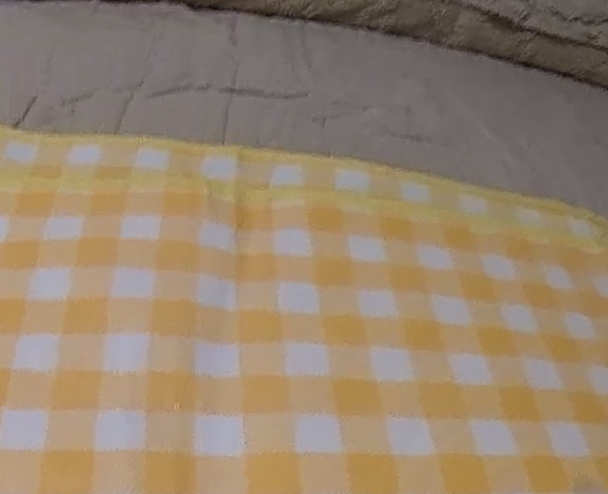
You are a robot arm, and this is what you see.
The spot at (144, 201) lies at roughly 35 centimeters from the camera.
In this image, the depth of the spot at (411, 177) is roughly 42 centimeters.
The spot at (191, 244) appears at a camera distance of 33 centimeters.
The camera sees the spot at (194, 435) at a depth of 24 centimeters.
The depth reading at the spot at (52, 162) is 36 centimeters.
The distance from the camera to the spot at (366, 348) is 30 centimeters.
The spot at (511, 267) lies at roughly 37 centimeters from the camera.
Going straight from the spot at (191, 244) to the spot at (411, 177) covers 15 centimeters.
